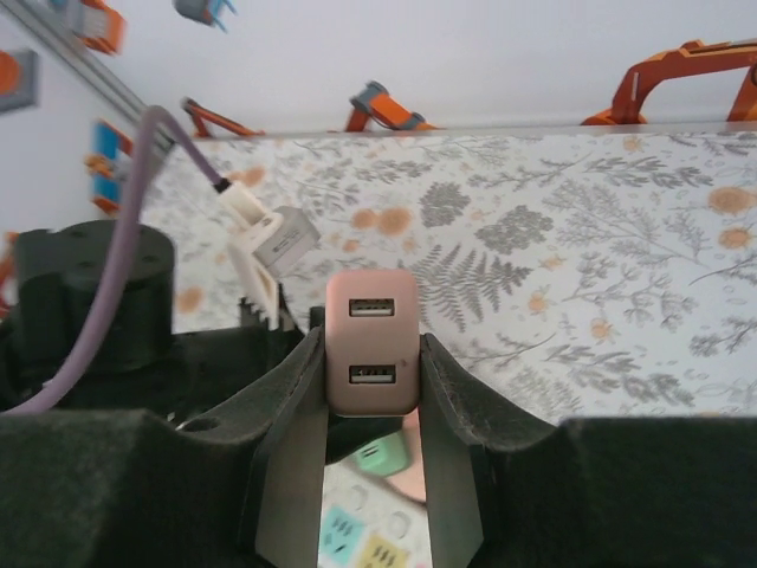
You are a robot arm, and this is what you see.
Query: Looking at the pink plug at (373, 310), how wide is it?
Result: 0.025 meters.
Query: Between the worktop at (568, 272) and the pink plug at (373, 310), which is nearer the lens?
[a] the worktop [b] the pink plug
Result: b
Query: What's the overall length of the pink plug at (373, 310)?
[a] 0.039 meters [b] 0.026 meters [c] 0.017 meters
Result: a
